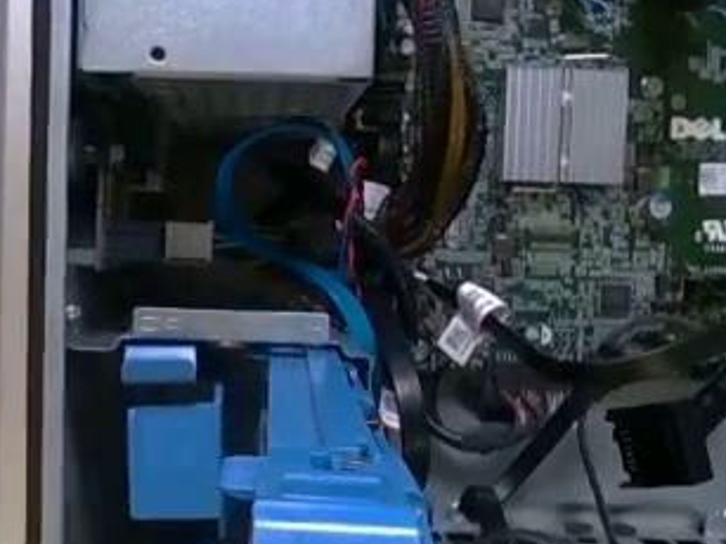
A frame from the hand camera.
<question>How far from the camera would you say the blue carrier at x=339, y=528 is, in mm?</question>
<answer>About 113 millimeters.</answer>
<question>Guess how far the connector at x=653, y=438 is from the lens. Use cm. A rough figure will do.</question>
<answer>About 16 centimeters.</answer>
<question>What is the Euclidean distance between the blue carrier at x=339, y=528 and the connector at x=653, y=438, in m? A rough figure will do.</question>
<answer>About 0.07 meters.</answer>
